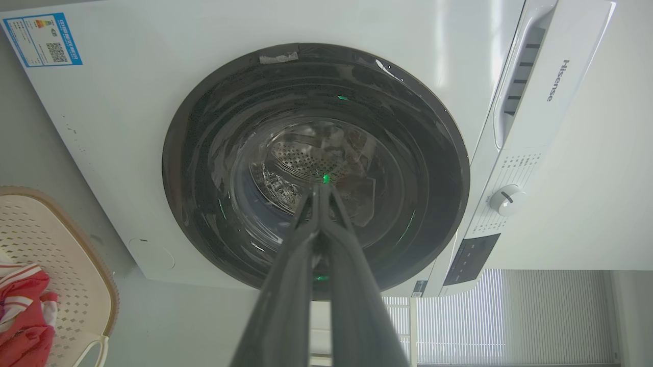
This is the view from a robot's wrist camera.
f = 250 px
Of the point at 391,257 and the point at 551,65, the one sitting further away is the point at 391,257.
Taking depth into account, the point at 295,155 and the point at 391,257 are 26.4 centimeters apart.
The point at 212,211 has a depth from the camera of 45.5 centimeters.
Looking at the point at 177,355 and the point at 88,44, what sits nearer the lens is the point at 88,44.
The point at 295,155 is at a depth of 45.7 centimeters.
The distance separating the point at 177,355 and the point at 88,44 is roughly 86.7 centimeters.
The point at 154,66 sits 35.6 centimeters from the camera.
